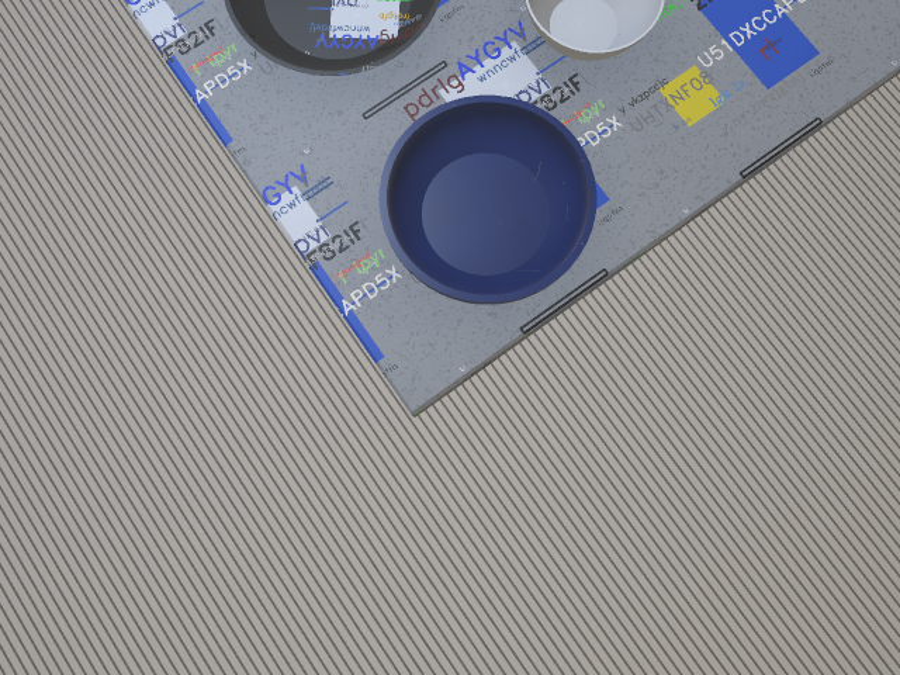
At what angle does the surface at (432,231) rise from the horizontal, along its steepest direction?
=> 2°
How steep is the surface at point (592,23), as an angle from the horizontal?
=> 0°
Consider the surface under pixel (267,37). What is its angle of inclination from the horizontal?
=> 39°
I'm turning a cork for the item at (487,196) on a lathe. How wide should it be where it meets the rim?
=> 11.5 cm
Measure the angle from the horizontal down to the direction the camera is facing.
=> 81°
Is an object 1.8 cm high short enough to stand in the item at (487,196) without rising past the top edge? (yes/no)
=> yes
